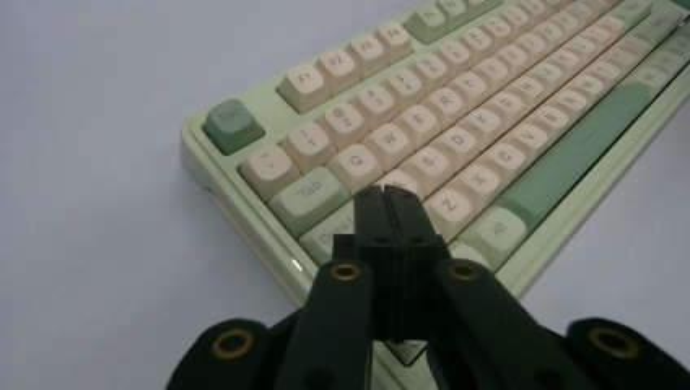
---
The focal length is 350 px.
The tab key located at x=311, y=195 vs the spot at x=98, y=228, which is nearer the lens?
the tab key located at x=311, y=195
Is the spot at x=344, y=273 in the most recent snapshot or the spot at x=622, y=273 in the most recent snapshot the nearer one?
the spot at x=344, y=273 in the most recent snapshot
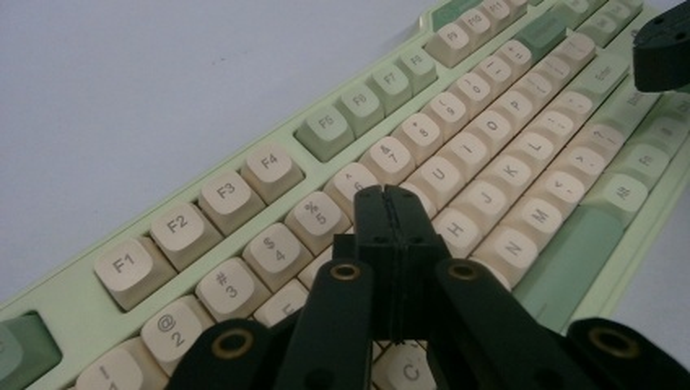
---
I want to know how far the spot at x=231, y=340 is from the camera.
around 0.059 m
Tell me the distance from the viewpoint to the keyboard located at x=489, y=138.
around 0.151 m
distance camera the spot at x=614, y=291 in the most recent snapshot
around 0.127 m
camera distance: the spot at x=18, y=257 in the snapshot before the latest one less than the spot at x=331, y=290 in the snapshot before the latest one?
no
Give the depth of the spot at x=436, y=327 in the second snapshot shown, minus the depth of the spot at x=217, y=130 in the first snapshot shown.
-0.070 m
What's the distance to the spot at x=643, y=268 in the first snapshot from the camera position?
around 0.157 m
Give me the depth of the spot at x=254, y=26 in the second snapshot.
around 0.235 m
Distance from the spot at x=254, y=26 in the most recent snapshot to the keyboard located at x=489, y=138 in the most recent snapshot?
around 0.172 m
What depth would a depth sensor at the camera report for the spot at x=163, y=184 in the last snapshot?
around 0.169 m
